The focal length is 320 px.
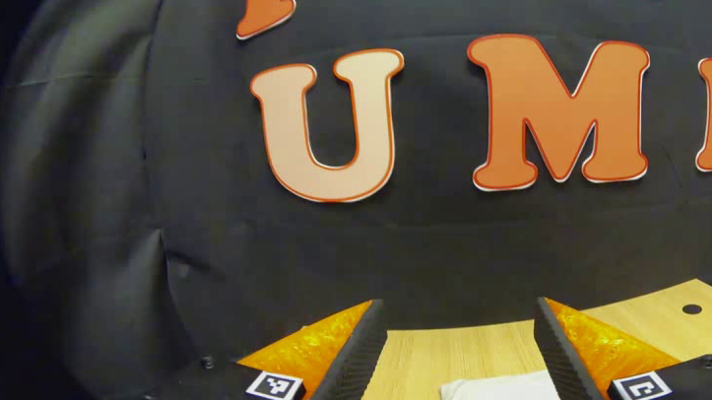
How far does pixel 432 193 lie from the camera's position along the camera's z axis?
42.9 cm

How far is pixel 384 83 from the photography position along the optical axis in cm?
41.3

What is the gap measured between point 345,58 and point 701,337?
0.86 m

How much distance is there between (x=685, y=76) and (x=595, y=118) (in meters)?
0.23

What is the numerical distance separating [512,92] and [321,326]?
1.303 ft

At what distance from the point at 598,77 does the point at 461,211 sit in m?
0.30

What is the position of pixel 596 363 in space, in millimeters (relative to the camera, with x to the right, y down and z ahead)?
(71, 65, 68)

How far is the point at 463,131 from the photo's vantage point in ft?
1.30

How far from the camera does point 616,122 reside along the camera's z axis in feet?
1.04

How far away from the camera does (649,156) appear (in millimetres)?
317

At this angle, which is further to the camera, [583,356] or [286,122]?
[286,122]

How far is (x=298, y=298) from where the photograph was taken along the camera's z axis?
1.854 ft

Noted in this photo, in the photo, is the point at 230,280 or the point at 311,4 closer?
the point at 311,4

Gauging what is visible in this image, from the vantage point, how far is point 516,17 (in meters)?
0.33

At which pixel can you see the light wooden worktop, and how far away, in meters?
[462, 355], 0.508 meters

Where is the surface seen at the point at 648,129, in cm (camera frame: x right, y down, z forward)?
(42.6, -11.8, 30.6)

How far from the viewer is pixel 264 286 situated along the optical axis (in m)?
0.58
